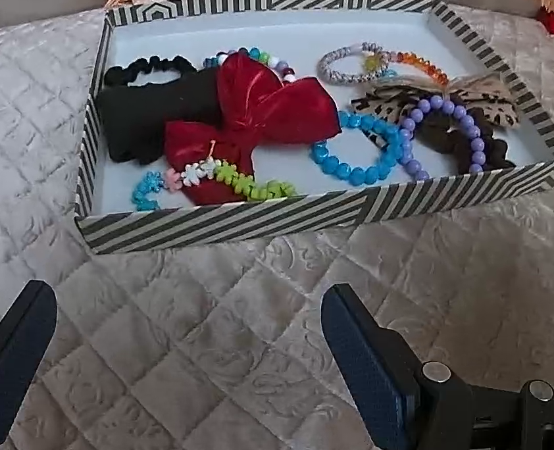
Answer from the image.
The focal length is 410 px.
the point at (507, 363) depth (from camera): 18.4 centimeters
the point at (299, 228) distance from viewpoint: 21.7 centimeters
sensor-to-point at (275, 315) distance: 19.5 centimeters
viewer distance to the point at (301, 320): 19.5 centimeters
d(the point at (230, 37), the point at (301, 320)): 25.2 centimeters
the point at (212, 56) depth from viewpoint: 30.8 centimeters
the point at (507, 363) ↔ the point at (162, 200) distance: 21.6 centimeters
